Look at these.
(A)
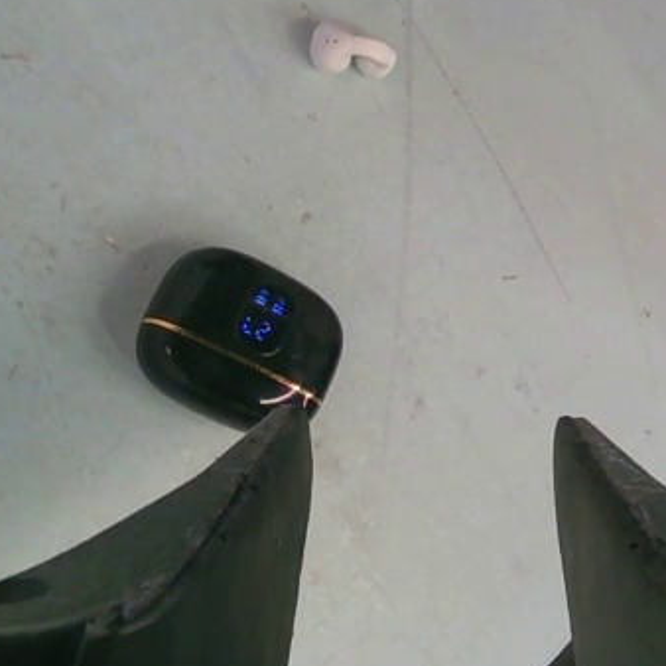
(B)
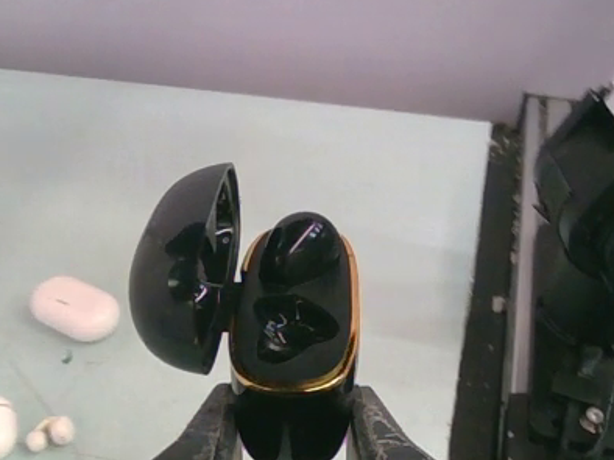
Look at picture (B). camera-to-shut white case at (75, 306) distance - 44.4cm
